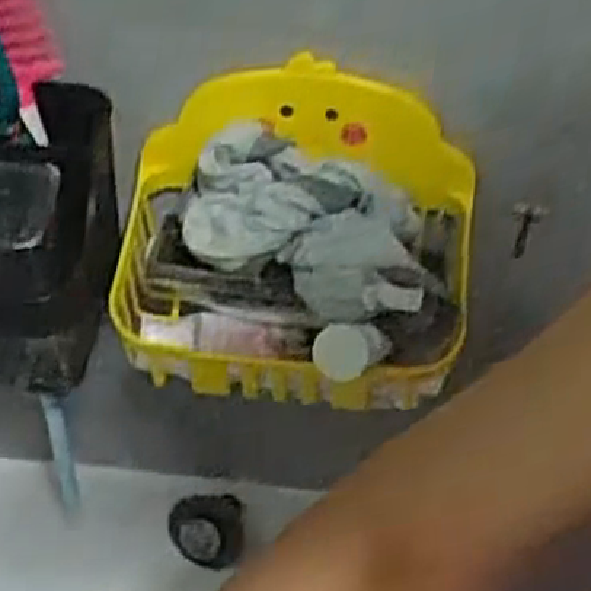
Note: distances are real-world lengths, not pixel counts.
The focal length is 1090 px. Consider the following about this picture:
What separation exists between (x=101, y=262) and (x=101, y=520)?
27.0cm

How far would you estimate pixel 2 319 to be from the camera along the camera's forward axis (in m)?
0.575

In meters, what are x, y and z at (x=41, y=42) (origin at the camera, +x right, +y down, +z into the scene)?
(-0.134, -0.133, 0.578)

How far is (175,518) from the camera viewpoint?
756mm

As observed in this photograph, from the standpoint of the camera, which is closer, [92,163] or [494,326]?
[92,163]

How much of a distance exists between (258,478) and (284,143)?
325mm

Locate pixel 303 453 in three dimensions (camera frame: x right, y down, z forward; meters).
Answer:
(0.006, 0.122, 0.839)

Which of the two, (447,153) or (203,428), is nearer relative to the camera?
(447,153)

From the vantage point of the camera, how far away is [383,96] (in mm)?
586

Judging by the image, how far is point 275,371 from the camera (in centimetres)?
57.4

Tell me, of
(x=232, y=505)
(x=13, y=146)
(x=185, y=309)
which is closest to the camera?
(x=13, y=146)

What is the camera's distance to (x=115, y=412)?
0.794 meters

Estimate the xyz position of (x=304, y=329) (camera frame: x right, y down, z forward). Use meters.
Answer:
(0.005, 0.019, 0.606)

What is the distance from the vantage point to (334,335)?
1.764 feet

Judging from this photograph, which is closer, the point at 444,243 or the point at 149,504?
the point at 444,243

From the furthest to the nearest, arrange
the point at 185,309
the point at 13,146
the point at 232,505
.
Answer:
1. the point at 232,505
2. the point at 185,309
3. the point at 13,146

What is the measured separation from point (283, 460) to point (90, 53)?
14.73 inches

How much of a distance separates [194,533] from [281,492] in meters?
0.074

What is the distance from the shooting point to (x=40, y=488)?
2.649 ft

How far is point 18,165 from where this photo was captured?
0.559 m

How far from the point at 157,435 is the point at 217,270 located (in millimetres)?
264

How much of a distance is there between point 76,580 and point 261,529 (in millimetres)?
140

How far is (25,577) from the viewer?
0.770 m
